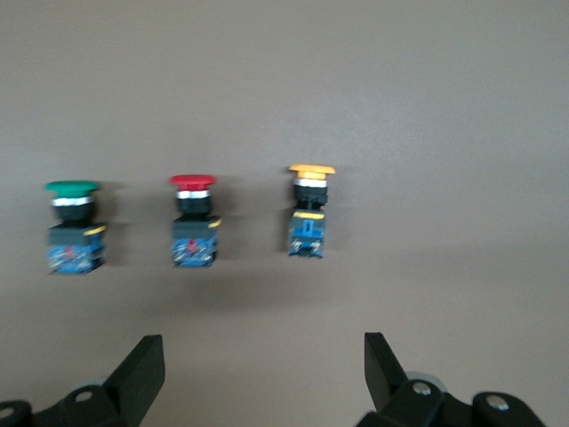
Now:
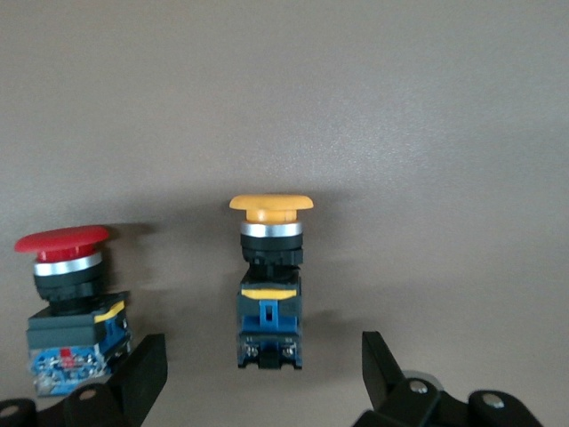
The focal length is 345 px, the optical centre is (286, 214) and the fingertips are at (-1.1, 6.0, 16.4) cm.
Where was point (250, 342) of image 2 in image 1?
[296, 242]
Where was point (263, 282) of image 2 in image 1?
[307, 209]
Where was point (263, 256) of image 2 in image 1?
[307, 196]
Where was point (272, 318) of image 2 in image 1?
[309, 229]
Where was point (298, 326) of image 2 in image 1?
[322, 236]
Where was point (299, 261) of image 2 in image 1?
[325, 201]
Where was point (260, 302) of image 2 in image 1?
[304, 220]
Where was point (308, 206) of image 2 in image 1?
[332, 172]
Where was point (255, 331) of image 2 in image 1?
[299, 236]
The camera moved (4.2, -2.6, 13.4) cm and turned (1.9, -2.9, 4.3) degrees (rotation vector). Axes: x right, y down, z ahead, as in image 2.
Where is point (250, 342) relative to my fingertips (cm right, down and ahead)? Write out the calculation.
In image 1: (296, 242)
Lens distortion: small
Without the rotation = (296, 242) rotated by (-1.9, 2.9, -4.3) degrees = (316, 252)
Disparity in y = 252 - 342 = -90 px
Pixels from centre = 252 - 214 = 38 px
Depth = (focal length * move down - pixels from centre * move ahead) / disparity = (345 * (-2.6) - 38 * 13.4) / (-90) = (-897 - 509.2) / (-90) = -1406.2 / (-90) = 15.6 cm
Right of the camera = (x - centre x) * depth / focal length = (250 - 286) * 15.6 / 345 = -1.6 cm
Down from the camera = (y - centre y) * depth / focal length = (342 - 214) * 15.6 / 345 = 5.8 cm
From the fingertips = (right, down, depth) - fingertips = (-1.6, 5.8, 15.6) - (-1.1, 6.0, 16.4) = (-0.5, -0.2, -0.8) cm
If I closed now, would that point be between the fingertips? yes
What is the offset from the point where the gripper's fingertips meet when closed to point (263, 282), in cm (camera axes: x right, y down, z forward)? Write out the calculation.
In image 1: (307, 209)
Lens distortion: small
Without the rotation = (307, 209) rotated by (-1.9, 2.9, -4.3) degrees = (325, 218)
Disparity in y = 218 - 282 = -64 px
Pixels from centre = 218 - 214 = 4 px
Depth = (focal length * move down - pixels from centre * move ahead) / disparity = (345 * (-2.6) - 4 * 13.4) / (-64) = (-897 - 53.6) / (-64) = -950.6 / (-64) = 14.9 cm
Right of the camera = (x - centre x) * depth / focal length = (263 - 286) * 14.9 / 345 = -1.0 cm
Down from the camera = (y - centre y) * depth / focal length = (282 - 214) * 14.9 / 345 = 2.9 cm
From the fingertips = (right, down, depth) - fingertips = (-1.0, 2.9, 14.9) - (-1.1, 6.0, 16.4) = (0.1, -3.1, -1.5) cm
If I closed now, would that point be between the fingertips? no
